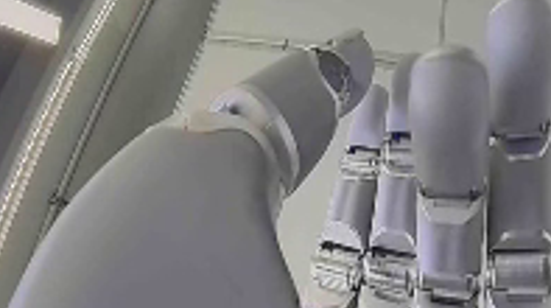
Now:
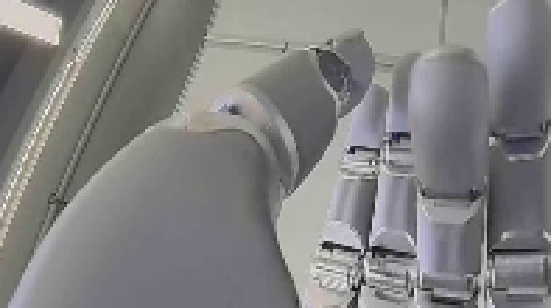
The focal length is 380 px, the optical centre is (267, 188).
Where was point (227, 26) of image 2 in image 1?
[227, 23]
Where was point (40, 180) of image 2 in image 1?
[40, 180]
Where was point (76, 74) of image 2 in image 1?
[76, 73]
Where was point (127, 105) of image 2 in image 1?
[127, 103]
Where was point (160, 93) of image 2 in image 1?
[160, 92]
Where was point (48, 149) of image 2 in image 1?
[49, 149]
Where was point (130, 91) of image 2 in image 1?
[129, 89]
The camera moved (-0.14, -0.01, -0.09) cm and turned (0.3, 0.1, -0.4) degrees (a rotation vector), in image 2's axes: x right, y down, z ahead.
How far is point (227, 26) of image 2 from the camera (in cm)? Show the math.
Same point in image 1: (227, 23)
Lens distortion: too large to triangulate
Depth ≈ 134.8 cm
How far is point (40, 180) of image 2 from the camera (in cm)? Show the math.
Same point in image 1: (40, 180)
Lens distortion: too large to triangulate
Depth ≈ 152.6 cm
